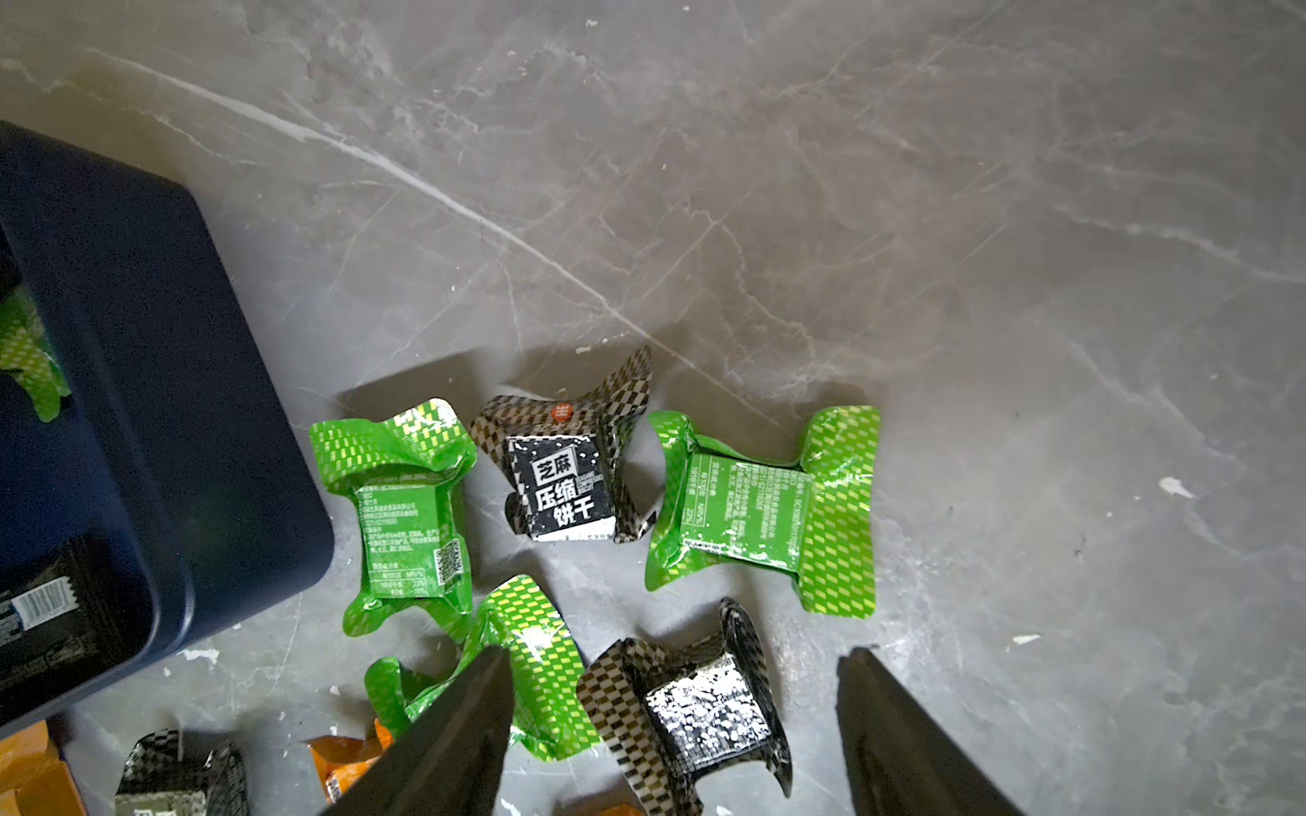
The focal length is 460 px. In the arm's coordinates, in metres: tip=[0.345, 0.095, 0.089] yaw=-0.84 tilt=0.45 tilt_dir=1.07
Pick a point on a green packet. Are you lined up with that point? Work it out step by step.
Green packet: pixel (773, 514)
Going straight down, the gripper lands at: (697, 554)
Offset right in the image ≈ 0.025 m
Offset up in the image ≈ 0.015 m
Image right, in the arm's axes = (cos(yaw), sin(yaw)) = (cos(-0.84), sin(-0.84)) = (0.667, -0.745)
Image up, in the arm's axes = (-sin(yaw), cos(yaw)) = (0.745, 0.667)
Move = offset right · image right + offset up · image up = 0.025 · (0.667, -0.745) + 0.015 · (0.745, 0.667) = (0.028, -0.009) m
Goal = tip + move = (0.345, 0.095) + (0.028, -0.009) = (0.373, 0.086) m
Distance to move = √(0.028² + (-0.009)²) = 0.029 m
Lined up (within 0.02 m)? 0.029 ≥ 0.02, so no
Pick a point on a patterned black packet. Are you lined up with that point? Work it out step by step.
Patterned black packet: pixel (682, 712)
Going straight down, the gripper lands at: (697, 554)
Offset right in the image ≈ -0.005 m
Offset up in the image ≈ -0.053 m
Image right, in the arm's axes = (cos(yaw), sin(yaw)) = (cos(-0.84), sin(-0.84)) = (0.667, -0.745)
Image up, in the arm's axes = (-sin(yaw), cos(yaw)) = (0.745, 0.667)
Move = offset right · image right + offset up · image up = -0.005 · (0.667, -0.745) + (-0.053) · (0.745, 0.667) = (-0.043, -0.032) m
Goal = tip + move = (0.345, 0.095) + (-0.043, -0.032) = (0.302, 0.063) m
Distance to move = √((-0.043)² + (-0.032)²) = 0.054 m
Lined up (within 0.02 m)? 0.054 ≥ 0.02, so no
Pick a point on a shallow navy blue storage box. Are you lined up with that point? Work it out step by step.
Shallow navy blue storage box: pixel (165, 466)
Going straight down, the gripper lands at: (697, 554)
Offset right in the image ≈ -0.172 m
Offset up in the image ≈ 0.031 m
Image right, in the arm's axes = (cos(yaw), sin(yaw)) = (cos(-0.84), sin(-0.84)) = (0.667, -0.745)
Image up, in the arm's axes = (-sin(yaw), cos(yaw)) = (0.745, 0.667)
Move = offset right · image right + offset up · image up = -0.172 · (0.667, -0.745) + 0.031 · (0.745, 0.667) = (-0.092, 0.149) m
Goal = tip + move = (0.345, 0.095) + (-0.092, 0.149) = (0.253, 0.244) m
Distance to move = √((-0.092)² + 0.149²) = 0.175 m
Lined up (within 0.02 m)? 0.175 ≥ 0.02, so no
